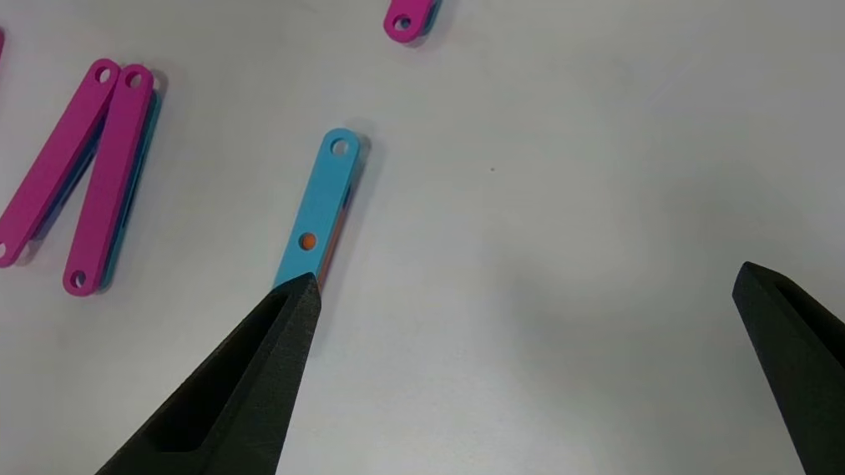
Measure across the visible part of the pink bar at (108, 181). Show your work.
True size ≈ 12.8 cm
Edges: (77, 296), (141, 66)
Size in pixels = √((141 − 77)² + (296 − 66)²) = 239 px
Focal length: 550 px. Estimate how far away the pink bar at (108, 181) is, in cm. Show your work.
Distance from the camera = focal length × true size / size in pixels = 550 × 12.8 / 239 = 29.5 cm
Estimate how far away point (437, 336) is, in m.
0.264
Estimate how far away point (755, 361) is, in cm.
24.2
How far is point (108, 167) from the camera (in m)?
0.288
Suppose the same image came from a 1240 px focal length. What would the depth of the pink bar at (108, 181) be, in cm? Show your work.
Distance from the camera = focal length × true size / size in pixels = 1240 × 12.8 / 239 = 66.4 cm
